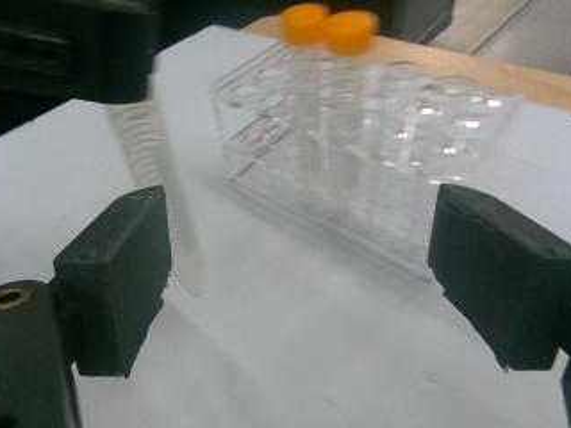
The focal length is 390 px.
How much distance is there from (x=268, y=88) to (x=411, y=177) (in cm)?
10.6

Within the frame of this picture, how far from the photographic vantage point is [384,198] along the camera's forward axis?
8.21 inches

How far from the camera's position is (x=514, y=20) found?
1989 millimetres

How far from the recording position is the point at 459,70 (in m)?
0.402

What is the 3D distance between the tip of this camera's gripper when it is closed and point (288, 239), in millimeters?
129

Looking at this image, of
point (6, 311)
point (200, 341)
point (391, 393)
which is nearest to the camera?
point (6, 311)

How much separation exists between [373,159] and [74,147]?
0.882 ft

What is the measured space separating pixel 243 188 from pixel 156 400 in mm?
148

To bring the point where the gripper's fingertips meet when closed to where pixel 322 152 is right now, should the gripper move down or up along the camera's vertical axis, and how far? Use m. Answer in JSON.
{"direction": "up", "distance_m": 0.039}

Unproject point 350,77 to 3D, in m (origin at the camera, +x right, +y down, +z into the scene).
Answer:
(0.029, -0.061, 0.173)

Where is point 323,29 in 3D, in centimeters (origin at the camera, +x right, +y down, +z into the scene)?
(1.6, -7.9, 16.6)

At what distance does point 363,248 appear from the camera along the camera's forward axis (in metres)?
0.233

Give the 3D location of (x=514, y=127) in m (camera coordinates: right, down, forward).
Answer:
(0.174, -0.066, 0.298)

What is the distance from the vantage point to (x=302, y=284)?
0.219 meters

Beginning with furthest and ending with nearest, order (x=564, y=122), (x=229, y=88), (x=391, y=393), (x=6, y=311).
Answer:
(x=564, y=122) > (x=229, y=88) > (x=391, y=393) > (x=6, y=311)

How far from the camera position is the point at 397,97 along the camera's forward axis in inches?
8.34

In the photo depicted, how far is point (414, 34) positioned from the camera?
5.170 ft

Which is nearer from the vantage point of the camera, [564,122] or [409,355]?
[409,355]

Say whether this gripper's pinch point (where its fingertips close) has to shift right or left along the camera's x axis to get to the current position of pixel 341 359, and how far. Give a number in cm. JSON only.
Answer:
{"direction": "right", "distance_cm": 2.2}

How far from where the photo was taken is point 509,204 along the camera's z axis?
9.76 inches

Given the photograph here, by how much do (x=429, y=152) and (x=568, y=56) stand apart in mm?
2025

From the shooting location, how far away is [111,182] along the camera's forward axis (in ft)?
0.958

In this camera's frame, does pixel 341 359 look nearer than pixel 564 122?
Yes

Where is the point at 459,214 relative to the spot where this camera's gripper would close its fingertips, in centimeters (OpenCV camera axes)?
(3.4, -0.6, -2.5)

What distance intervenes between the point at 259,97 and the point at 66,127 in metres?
0.226

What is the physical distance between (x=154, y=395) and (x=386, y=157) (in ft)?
0.515
